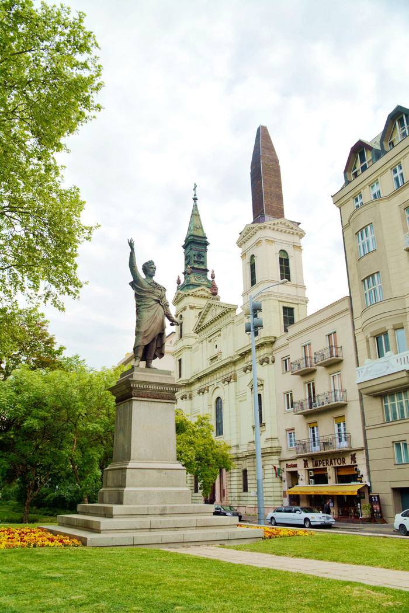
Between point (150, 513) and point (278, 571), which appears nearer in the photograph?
point (278, 571)

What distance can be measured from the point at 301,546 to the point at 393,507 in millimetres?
19881

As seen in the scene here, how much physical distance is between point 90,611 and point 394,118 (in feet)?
115

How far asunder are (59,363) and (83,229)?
66.4ft

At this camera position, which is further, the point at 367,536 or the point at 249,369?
the point at 249,369

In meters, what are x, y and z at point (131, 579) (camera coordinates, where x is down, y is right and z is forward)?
(3.96, -1.06, 7.30)

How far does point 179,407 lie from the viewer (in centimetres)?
6869

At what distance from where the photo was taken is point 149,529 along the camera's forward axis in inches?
463

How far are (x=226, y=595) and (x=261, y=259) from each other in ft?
154

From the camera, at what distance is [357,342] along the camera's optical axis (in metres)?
33.9

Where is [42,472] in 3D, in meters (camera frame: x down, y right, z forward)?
(11.14, -10.87, 33.69)

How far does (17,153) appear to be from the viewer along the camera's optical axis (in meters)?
17.4

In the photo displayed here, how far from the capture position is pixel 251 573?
7.84m

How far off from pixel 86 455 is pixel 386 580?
25.2m

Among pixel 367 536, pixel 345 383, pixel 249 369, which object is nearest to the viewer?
pixel 367 536

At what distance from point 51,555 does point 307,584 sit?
16.1 feet

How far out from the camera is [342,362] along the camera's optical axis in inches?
1443

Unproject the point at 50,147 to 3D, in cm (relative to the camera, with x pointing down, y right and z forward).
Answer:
(-548, -532, 1738)

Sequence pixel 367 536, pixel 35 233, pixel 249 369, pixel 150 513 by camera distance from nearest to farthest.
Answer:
1. pixel 150 513
2. pixel 367 536
3. pixel 35 233
4. pixel 249 369

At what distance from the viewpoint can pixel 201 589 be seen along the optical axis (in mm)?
6730

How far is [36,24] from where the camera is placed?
52.3ft

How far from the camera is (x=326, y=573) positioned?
8.40m

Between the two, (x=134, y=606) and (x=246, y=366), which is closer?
(x=134, y=606)
